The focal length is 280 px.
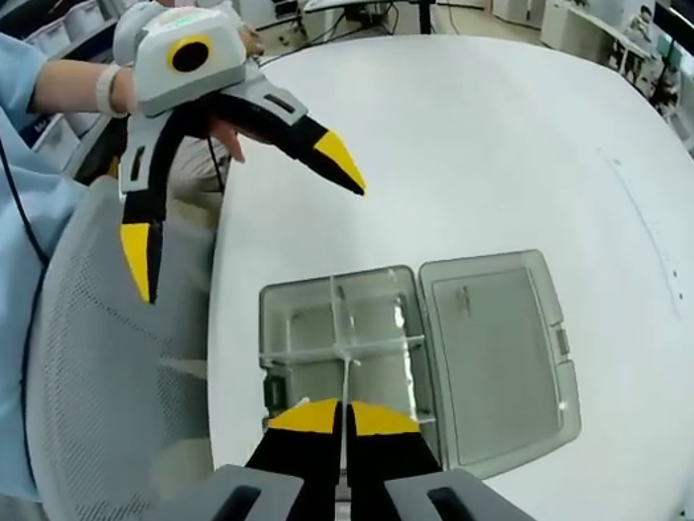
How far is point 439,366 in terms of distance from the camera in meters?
0.17

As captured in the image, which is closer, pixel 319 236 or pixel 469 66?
pixel 319 236

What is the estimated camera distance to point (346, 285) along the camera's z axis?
0.21m

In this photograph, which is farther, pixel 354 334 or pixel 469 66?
pixel 469 66

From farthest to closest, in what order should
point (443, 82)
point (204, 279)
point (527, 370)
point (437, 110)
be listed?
point (443, 82) > point (437, 110) > point (204, 279) > point (527, 370)

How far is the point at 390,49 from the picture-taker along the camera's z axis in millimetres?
463

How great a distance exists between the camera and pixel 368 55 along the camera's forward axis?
18.07 inches

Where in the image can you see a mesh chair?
[118,389]

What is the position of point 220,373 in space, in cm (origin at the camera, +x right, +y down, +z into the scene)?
(-11.5, 10.1, 22.1)

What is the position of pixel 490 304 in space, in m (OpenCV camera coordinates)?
(0.109, 0.032, 0.190)

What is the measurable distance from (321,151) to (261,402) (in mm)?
200

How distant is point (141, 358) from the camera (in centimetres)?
20.5

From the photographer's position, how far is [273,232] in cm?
28.2

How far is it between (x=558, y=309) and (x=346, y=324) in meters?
0.18

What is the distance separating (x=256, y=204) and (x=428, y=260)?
197 millimetres

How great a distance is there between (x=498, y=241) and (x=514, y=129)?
0.658ft

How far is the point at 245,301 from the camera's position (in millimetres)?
251

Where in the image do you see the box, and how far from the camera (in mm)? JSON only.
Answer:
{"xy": [303, 306], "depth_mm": 239}

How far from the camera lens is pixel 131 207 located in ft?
0.42
